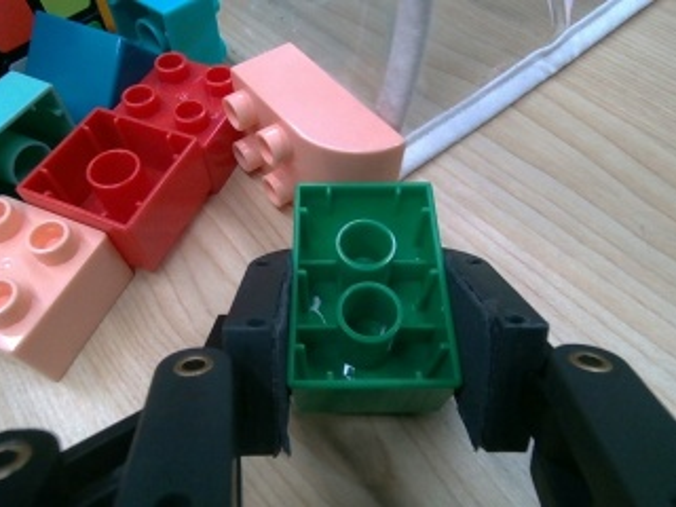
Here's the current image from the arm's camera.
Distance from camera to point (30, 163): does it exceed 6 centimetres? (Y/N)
Y
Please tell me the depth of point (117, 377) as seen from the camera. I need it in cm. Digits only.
10.7
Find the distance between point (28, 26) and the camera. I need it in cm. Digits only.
13.6
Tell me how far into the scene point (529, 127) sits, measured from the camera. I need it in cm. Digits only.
15.7
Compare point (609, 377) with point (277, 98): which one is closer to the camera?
point (609, 377)
